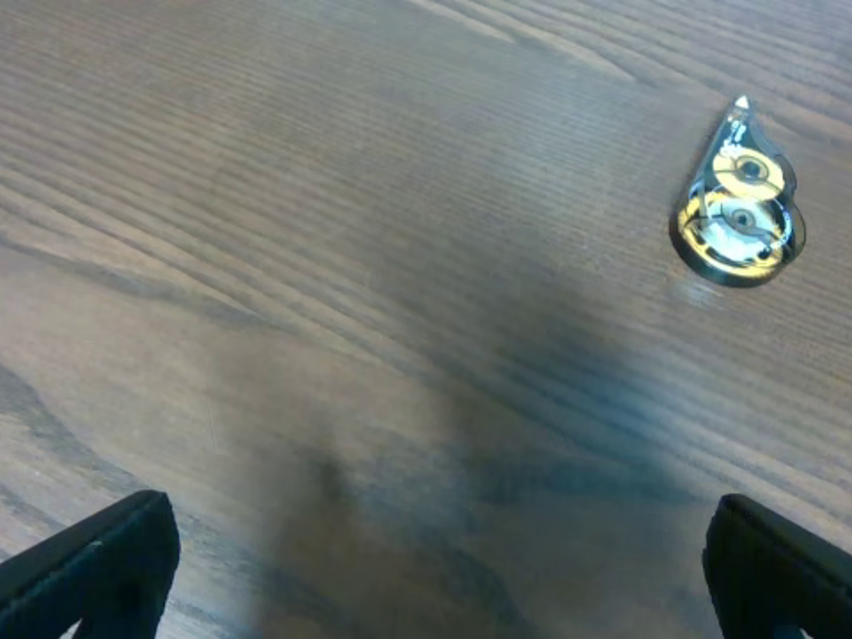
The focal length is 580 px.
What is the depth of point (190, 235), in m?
0.21
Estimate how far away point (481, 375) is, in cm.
19.6
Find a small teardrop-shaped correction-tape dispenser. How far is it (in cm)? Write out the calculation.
Position in the image: (735, 222)
Edge pixels: (696, 171), (802, 227)
Size in the image = sqrt((802 - 696)**2 + (227 - 171)**2) = 120 px
Actual size ~ 4.6 cm
Distance from the camera = focal length * actual size / size in the image = 580 * 4.6 / 120 = 22.2 cm
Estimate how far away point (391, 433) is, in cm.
18.4
